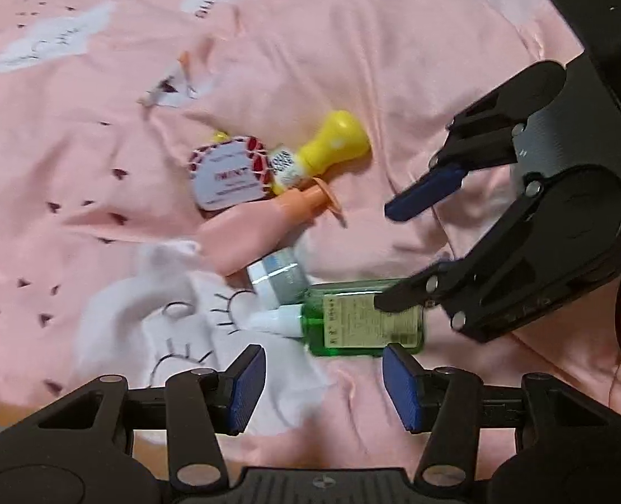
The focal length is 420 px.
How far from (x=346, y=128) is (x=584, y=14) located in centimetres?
22.1

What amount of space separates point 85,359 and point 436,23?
36.5 centimetres

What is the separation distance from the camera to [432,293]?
17.4 cm

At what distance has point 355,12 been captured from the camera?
1.009 feet

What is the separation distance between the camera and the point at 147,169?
0.30 metres

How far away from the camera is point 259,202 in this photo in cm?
29.8

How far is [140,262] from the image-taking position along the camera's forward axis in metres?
0.27

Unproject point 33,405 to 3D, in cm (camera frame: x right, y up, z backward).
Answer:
(-18.4, -10.1, -21.9)

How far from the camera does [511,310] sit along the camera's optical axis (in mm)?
137

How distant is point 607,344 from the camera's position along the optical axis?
20.2cm

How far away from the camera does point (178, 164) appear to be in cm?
30.5

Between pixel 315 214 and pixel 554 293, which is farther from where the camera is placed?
pixel 315 214

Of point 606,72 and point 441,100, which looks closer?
point 606,72

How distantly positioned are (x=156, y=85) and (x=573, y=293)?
0.35 meters

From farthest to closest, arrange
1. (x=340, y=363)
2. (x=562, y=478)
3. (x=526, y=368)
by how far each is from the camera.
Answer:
(x=340, y=363) > (x=526, y=368) > (x=562, y=478)

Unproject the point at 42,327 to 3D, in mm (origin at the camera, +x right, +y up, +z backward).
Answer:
(-177, -49, -232)
